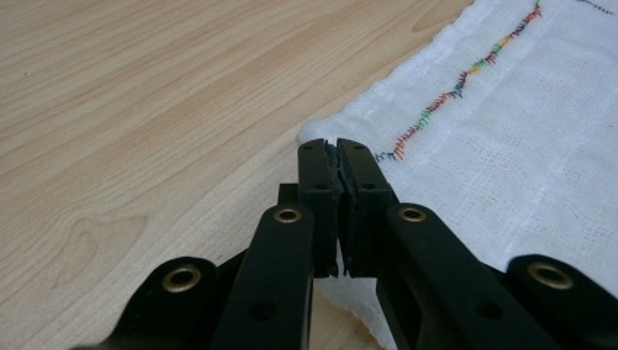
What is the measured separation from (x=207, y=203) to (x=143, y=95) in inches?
2.70

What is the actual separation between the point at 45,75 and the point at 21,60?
0.018 meters

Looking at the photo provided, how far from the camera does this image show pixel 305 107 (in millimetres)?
157

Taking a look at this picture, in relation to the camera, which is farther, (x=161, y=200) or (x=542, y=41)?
(x=542, y=41)

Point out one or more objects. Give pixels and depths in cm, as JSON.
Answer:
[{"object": "white cloth", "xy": [512, 146], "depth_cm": 14.3}]

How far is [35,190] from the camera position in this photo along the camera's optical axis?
0.428 feet

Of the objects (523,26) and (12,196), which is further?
(523,26)

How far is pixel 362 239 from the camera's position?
8.4 cm

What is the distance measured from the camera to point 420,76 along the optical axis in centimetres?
17.0

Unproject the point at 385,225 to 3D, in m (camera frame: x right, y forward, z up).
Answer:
(0.018, 0.076, -0.012)

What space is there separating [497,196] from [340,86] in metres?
0.089

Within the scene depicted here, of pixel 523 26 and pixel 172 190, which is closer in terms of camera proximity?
pixel 172 190

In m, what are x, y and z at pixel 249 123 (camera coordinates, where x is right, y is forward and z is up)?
(-0.028, 0.151, 0.025)

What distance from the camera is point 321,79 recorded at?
166 mm

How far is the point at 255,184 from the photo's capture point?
0.137 m

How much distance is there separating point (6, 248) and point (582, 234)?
0.728 feet

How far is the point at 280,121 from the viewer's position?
152 mm

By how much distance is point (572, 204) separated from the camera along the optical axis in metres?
0.130
